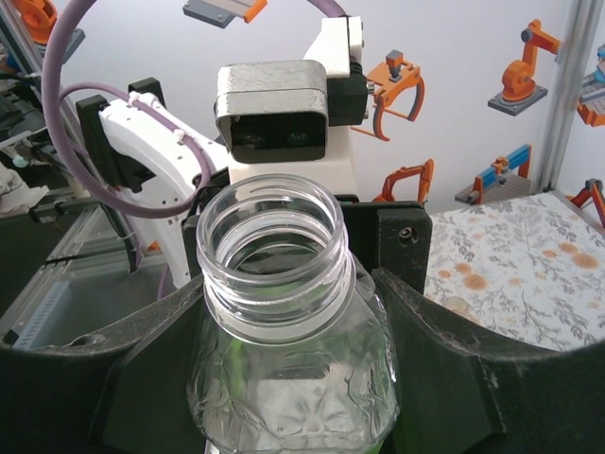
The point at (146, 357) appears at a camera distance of three inches.
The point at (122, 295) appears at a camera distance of thirty-three inches.
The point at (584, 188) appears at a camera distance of thirty-two inches.
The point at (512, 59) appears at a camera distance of twenty-nine inches.
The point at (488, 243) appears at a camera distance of thirty inches.
